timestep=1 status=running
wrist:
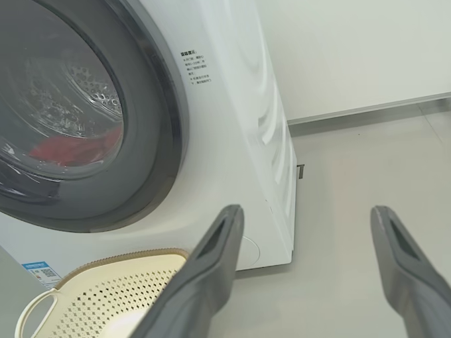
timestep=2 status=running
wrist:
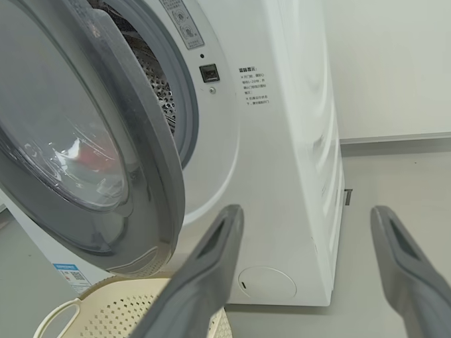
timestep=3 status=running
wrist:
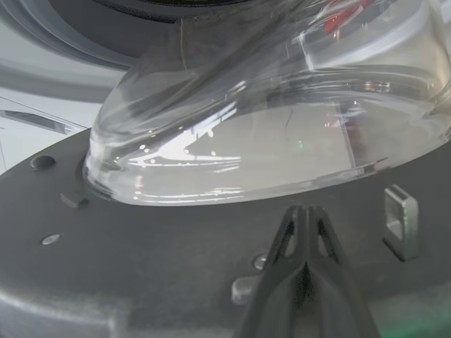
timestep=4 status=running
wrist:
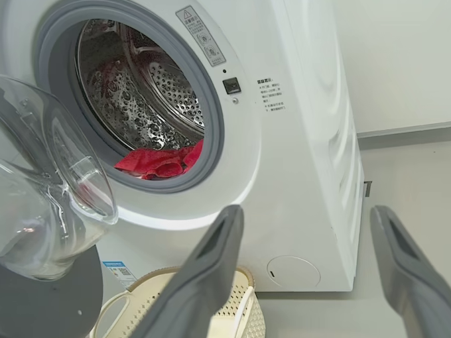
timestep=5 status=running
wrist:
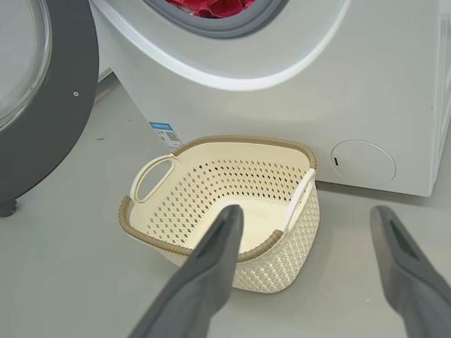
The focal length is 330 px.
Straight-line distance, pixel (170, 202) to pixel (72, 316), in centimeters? About 24.6 centimetres.
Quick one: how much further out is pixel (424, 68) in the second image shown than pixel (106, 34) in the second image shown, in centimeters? About 46.0 centimetres.
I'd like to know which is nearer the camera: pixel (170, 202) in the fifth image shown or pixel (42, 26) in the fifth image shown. Pixel (42, 26) in the fifth image shown.
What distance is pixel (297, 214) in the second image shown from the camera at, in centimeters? About 43.5 centimetres.
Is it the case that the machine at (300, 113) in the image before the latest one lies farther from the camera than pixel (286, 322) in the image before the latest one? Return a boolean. False
